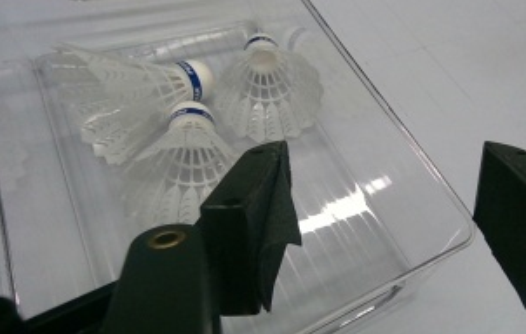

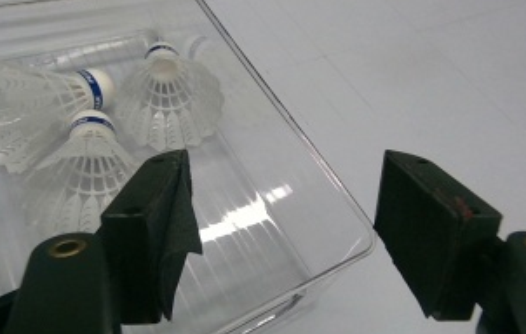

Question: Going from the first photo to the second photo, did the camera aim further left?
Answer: No

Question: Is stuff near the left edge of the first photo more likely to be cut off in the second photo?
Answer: Yes

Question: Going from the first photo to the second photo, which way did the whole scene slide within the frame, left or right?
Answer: Left

